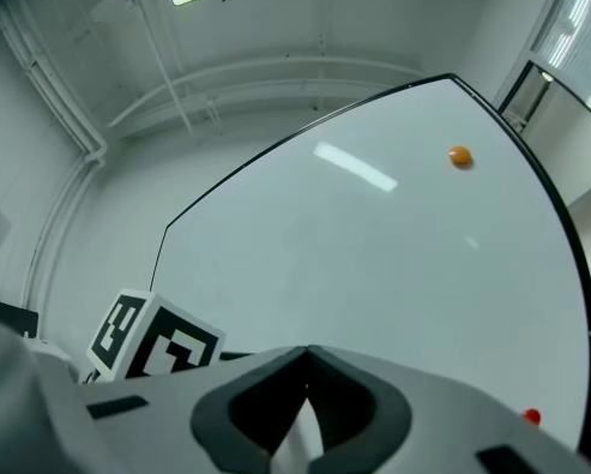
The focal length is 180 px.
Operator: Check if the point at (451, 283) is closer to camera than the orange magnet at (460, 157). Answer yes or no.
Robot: Yes
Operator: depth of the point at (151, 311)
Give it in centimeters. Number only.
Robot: 9.7
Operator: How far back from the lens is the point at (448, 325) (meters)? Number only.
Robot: 0.127
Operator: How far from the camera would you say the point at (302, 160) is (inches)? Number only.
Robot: 14.3
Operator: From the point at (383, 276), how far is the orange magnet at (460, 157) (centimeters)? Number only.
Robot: 18.9
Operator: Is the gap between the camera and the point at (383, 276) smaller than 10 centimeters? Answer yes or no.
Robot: No
